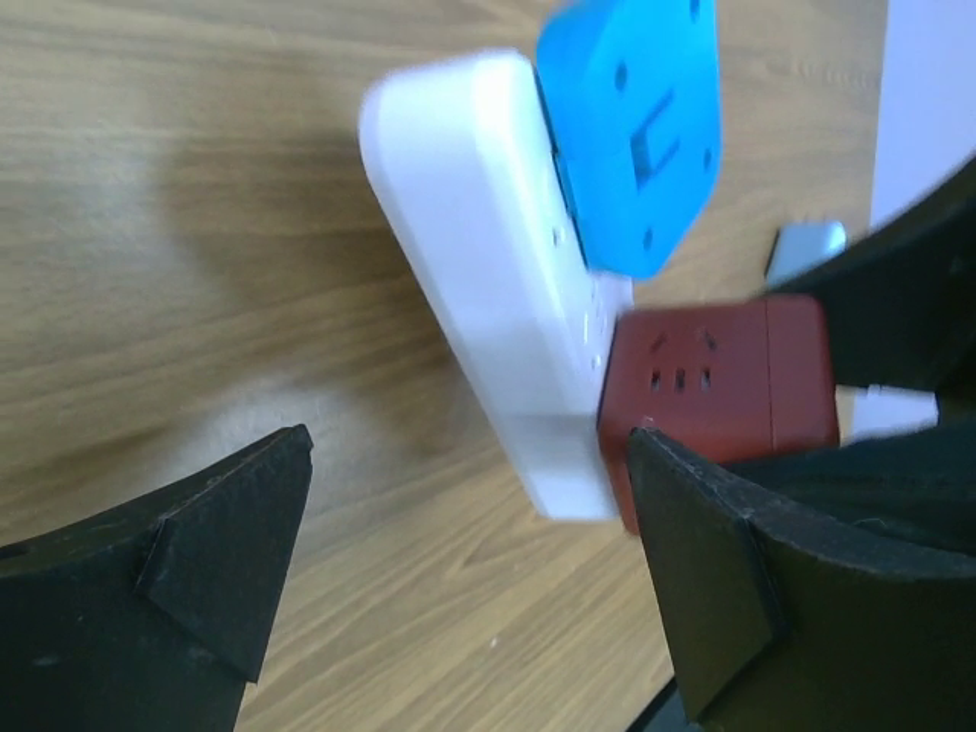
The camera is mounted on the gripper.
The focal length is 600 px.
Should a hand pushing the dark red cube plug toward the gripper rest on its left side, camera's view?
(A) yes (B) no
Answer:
(B)
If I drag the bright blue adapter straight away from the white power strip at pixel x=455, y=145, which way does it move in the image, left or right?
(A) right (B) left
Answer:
(A)
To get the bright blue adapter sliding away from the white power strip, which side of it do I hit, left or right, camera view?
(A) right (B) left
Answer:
(B)
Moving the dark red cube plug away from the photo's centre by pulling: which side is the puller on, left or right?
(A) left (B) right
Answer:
(B)
